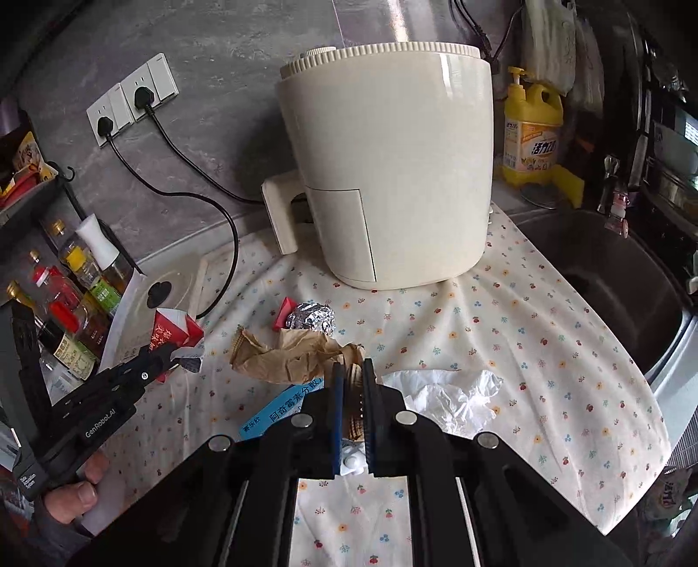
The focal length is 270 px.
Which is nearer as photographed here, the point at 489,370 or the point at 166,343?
the point at 166,343

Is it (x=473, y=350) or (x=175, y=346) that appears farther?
(x=473, y=350)

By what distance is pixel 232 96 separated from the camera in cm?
29.0

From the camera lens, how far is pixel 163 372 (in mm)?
161

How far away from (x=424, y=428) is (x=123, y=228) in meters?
0.580

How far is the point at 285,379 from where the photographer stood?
0.495 feet

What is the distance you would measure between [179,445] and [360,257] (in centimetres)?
28.8

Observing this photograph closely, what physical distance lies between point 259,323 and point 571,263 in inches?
23.74

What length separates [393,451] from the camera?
66 millimetres

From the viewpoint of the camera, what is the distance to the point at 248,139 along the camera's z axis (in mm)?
348

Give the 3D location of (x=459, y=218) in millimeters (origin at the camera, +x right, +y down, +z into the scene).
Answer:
(107, -78, 237)

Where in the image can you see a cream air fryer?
(384,175)

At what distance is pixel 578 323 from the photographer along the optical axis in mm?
212

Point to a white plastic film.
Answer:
(445, 393)

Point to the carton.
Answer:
[175,332]

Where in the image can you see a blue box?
[284,410]

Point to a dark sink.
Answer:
(611, 284)

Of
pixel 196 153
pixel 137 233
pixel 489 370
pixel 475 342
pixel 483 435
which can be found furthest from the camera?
pixel 137 233

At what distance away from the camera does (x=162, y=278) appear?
1.310 ft

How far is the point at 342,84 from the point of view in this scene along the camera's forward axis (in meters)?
0.147

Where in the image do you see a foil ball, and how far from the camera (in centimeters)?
[311,321], 25.3 centimeters

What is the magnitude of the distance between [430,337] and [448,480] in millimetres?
212

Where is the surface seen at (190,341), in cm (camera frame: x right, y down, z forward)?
(-12.3, 3.3, 18.2)
